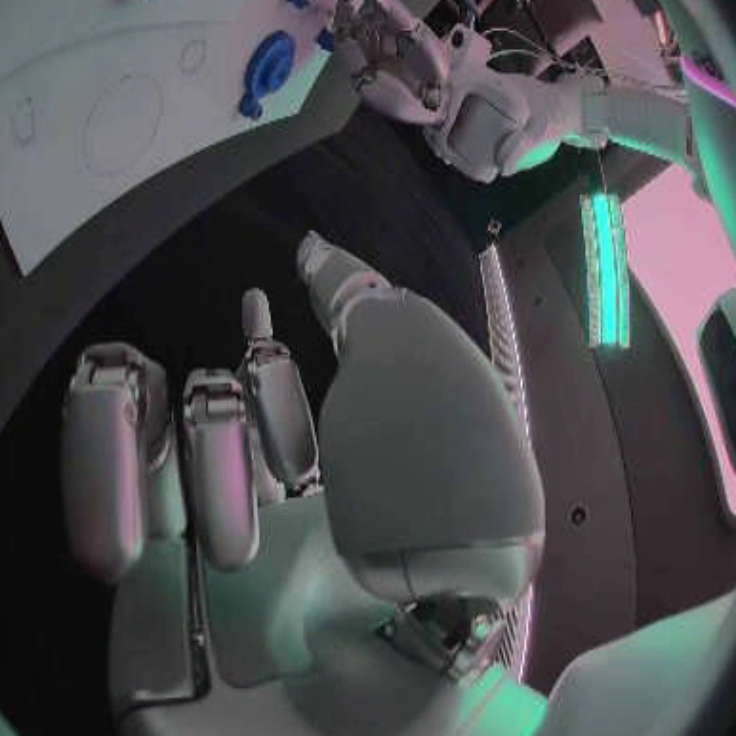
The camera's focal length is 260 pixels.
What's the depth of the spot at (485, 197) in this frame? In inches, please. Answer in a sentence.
The distance from the camera to the spot at (485, 197) comes out to 92.6 inches.
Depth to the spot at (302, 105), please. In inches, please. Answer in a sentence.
The photo places the spot at (302, 105) at a depth of 13.0 inches.
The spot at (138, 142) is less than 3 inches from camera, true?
nope
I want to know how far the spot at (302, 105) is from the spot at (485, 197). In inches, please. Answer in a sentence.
The actual distance between the spot at (302, 105) and the spot at (485, 197) is close to 104.7 inches.
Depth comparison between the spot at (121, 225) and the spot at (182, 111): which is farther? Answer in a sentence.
When the spot at (121, 225) and the spot at (182, 111) are compared by camera distance, the farther is the spot at (121, 225).
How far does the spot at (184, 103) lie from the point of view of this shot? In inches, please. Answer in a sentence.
The estimated depth of the spot at (184, 103) from the camera is 4.8 inches.
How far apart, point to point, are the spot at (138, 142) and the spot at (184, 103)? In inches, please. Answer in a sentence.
In the real scene, the spot at (138, 142) and the spot at (184, 103) are separated by 1.8 inches, point to point.
